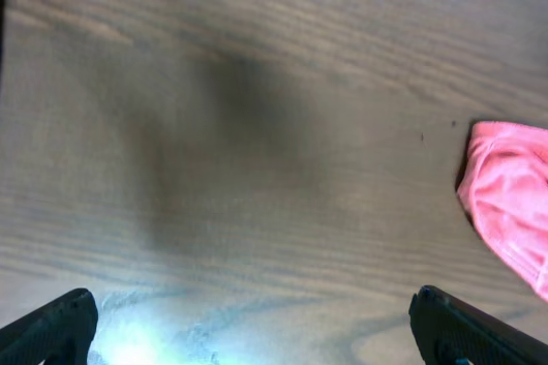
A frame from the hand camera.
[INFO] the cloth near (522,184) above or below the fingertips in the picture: Above.
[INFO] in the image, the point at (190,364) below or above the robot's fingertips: Below.
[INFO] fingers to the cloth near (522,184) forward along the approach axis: 20.4 centimetres.
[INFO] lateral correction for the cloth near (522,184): Right.
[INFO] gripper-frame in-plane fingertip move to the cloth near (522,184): Right: 24.5 centimetres; down: 6.0 centimetres.
